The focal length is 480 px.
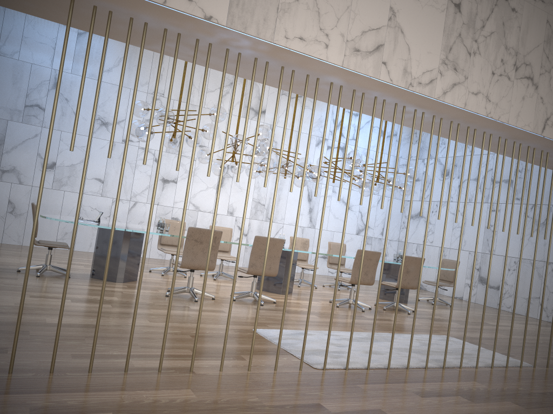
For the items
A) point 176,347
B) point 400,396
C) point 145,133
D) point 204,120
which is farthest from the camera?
point 204,120

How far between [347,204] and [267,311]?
2830 millimetres

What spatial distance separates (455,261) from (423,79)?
730 centimetres

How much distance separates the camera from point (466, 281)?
12120mm

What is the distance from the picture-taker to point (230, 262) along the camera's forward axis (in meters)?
12.0

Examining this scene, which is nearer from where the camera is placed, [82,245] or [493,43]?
[493,43]

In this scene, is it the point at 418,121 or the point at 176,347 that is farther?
the point at 418,121

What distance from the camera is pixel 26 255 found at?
8.51 metres

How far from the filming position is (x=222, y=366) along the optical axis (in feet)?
12.1

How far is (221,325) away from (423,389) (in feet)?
7.37

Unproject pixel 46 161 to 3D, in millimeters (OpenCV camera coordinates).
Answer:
(-1485, -294, 3088)

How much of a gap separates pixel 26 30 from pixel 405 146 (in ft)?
34.0

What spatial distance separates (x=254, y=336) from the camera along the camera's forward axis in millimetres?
3810

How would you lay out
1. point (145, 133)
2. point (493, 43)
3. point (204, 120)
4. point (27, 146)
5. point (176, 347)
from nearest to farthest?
point (176, 347) → point (493, 43) → point (145, 133) → point (27, 146) → point (204, 120)

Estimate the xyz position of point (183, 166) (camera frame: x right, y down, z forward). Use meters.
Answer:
(-2.20, -0.97, 11.40)

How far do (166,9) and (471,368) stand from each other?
4443 mm

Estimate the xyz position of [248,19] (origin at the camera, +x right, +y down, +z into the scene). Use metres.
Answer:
(-0.20, -1.34, 3.41)

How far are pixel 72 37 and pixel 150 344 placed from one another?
330 inches

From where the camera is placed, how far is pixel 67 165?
33.6 feet

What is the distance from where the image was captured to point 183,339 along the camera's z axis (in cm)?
446

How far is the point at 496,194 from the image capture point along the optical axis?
11.7m

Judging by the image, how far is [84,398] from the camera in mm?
2826

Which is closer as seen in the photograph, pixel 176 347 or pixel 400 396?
pixel 400 396
